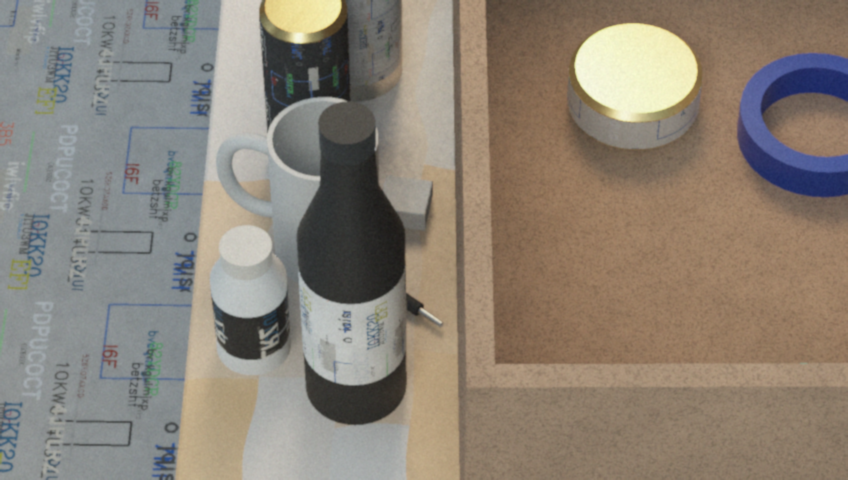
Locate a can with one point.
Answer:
(634, 86)

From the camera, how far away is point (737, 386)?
1.24 meters

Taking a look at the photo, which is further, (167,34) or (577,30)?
(167,34)

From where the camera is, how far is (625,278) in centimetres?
155.7

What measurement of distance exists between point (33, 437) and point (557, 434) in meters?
1.42

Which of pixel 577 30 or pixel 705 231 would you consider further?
pixel 577 30

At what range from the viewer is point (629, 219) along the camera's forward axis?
1.59 m

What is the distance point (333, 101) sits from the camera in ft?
4.97

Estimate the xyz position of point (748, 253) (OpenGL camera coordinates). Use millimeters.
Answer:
(199, -8, -1569)

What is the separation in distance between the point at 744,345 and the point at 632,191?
0.14 m

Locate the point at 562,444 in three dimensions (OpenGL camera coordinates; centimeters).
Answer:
(6.9, -10.2, -127.5)

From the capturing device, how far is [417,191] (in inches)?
62.37

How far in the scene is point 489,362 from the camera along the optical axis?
1.25 metres

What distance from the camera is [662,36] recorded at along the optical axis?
163.8cm

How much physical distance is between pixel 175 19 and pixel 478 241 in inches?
68.18

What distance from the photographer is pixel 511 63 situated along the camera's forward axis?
1671mm

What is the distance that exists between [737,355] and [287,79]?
1.036 feet
